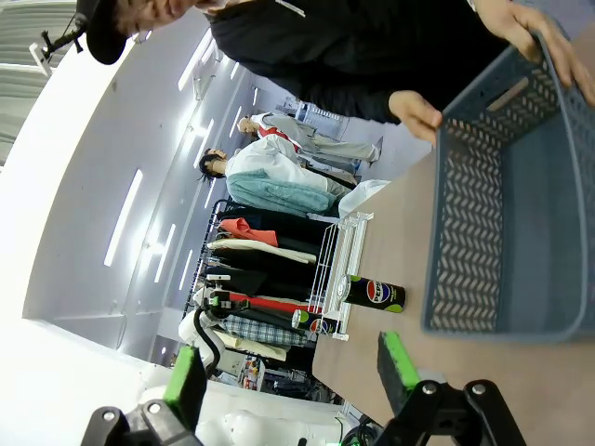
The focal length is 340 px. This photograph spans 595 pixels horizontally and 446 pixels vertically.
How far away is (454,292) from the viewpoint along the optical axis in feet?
1.368

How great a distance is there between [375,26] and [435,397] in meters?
0.633

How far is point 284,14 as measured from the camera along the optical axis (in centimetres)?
55.5

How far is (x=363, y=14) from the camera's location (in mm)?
527

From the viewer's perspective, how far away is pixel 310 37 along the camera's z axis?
1.888 ft

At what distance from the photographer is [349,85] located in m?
0.663

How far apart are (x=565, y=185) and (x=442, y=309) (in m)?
0.239

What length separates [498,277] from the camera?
435 mm

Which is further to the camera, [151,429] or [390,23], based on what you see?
[390,23]

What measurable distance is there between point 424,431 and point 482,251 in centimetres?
42.8

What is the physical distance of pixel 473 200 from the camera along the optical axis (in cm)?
44.7

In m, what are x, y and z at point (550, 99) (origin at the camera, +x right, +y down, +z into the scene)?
(0.359, -0.186, 0.346)

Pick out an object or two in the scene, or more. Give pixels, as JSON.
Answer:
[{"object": "dispenser", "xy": [339, 269]}]

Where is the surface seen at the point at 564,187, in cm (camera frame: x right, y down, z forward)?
(35.5, -6.1, 33.8)

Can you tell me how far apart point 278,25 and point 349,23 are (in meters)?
0.137

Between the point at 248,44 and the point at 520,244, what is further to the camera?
the point at 248,44

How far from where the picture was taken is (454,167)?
0.449 metres

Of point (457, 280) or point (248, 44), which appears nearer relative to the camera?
point (457, 280)
